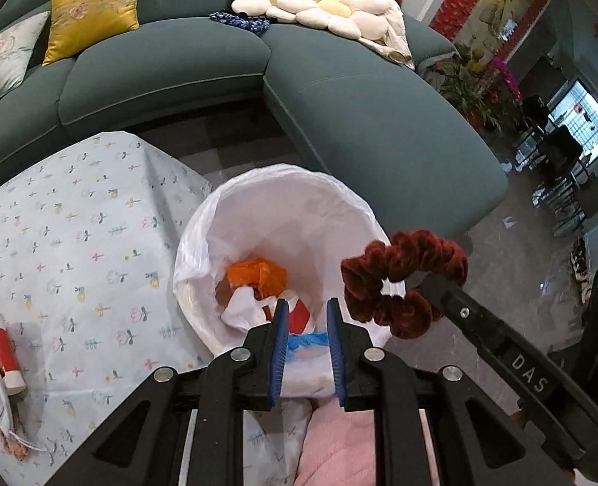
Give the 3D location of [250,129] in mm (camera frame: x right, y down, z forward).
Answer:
(-208, -482, 1010)

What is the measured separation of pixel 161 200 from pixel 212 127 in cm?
78.9

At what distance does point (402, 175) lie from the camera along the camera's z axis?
521mm

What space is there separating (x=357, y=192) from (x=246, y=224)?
10.72 inches

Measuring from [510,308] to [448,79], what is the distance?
144.2cm

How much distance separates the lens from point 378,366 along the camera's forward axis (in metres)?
0.069

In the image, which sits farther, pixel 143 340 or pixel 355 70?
pixel 355 70

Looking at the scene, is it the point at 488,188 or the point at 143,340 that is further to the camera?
the point at 488,188

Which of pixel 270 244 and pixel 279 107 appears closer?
pixel 270 244

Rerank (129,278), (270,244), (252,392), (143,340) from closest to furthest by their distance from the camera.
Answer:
(252,392)
(143,340)
(129,278)
(270,244)

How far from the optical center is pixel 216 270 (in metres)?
0.353

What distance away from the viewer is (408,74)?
789 millimetres

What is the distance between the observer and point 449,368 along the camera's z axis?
0.207ft

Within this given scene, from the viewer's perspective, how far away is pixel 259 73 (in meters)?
0.702

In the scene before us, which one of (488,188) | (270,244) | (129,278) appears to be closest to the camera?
(129,278)

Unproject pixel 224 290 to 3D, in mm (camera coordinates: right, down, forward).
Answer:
(-122, 78, 406)

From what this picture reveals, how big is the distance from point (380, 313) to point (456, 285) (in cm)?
5.4

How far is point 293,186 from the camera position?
1.092 feet

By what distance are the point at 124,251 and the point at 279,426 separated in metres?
0.273

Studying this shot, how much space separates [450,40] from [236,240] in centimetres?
202.3

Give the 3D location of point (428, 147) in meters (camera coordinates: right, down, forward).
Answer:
(0.345, -0.255, 0.591)

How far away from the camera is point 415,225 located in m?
0.490

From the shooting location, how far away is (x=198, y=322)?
0.687ft
